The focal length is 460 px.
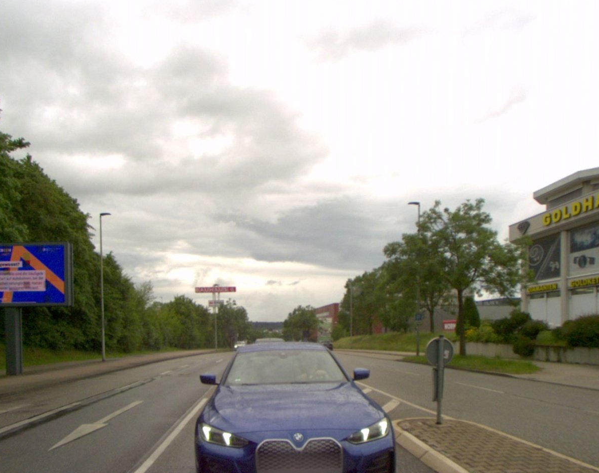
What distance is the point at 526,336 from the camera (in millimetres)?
30775

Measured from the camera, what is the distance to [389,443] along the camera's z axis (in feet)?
12.7

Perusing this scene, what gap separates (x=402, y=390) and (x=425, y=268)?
41.7 feet

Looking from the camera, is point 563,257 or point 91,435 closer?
point 91,435

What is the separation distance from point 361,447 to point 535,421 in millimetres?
6565

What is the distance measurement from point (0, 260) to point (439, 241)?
2138 centimetres

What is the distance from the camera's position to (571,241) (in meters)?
35.7

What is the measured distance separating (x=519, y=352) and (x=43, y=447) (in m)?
29.6

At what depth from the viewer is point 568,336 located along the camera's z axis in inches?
1025

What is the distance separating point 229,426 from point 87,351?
39.2 metres

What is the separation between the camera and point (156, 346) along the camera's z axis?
56851mm

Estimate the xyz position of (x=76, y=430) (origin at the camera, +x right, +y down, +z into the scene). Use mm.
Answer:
(-4252, 3636, 7763)

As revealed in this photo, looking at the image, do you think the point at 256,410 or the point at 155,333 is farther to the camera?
the point at 155,333

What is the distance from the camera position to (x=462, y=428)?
25.3ft

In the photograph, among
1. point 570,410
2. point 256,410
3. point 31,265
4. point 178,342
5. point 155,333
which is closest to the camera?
point 256,410

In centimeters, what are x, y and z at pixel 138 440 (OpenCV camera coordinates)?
(-271, 337, 691)

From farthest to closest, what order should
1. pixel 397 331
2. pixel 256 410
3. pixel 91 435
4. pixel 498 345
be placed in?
pixel 397 331 → pixel 498 345 → pixel 91 435 → pixel 256 410

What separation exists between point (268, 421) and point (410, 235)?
25.1 m

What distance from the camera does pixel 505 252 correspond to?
956 inches

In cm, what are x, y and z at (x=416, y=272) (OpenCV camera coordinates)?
(608, 210, 2526)

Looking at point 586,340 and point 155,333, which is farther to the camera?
point 155,333

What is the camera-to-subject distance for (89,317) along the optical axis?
117ft

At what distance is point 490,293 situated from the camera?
23418 mm
